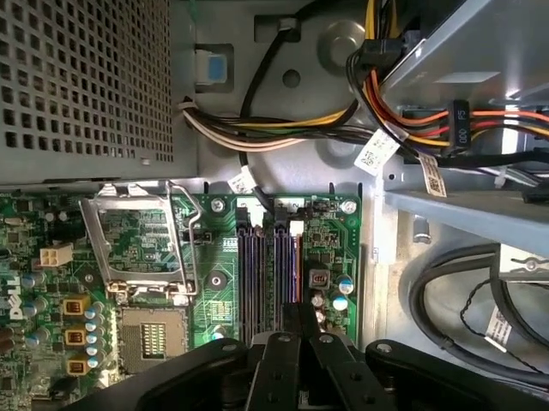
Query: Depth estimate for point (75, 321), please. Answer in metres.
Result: 0.20 m.
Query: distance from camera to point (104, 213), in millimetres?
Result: 191 mm.
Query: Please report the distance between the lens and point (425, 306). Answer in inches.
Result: 8 in.
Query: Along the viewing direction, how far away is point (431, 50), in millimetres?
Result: 95 mm.
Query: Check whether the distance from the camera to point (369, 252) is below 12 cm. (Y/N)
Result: N.
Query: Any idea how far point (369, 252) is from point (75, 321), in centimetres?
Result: 18 cm.
